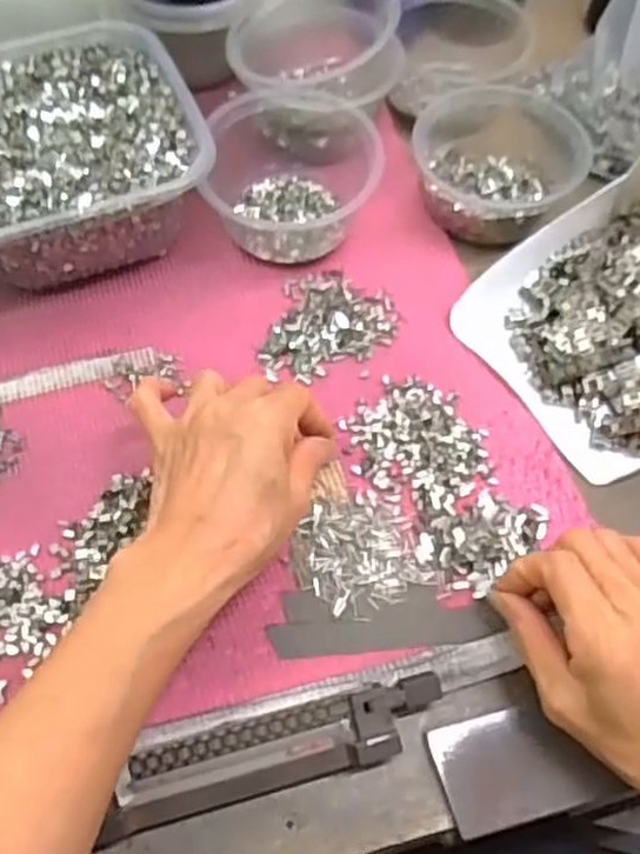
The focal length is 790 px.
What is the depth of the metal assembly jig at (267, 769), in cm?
36.7
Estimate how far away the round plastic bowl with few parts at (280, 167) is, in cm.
52.0
